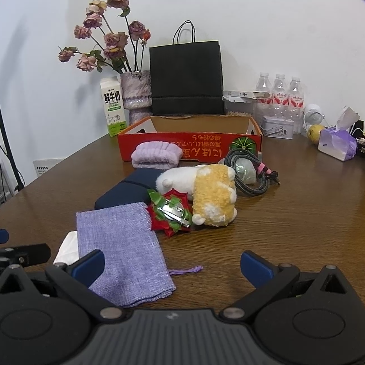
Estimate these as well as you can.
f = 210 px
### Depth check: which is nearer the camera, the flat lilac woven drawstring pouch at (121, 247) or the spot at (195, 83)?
the flat lilac woven drawstring pouch at (121, 247)

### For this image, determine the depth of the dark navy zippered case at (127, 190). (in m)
roughly 0.314 metres

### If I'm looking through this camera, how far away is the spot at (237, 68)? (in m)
roughly 0.692 metres

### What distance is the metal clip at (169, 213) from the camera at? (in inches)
roughly 10.0 inches

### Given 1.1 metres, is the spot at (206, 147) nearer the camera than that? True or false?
true

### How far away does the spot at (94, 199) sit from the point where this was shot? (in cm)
roughly 35.5 centimetres

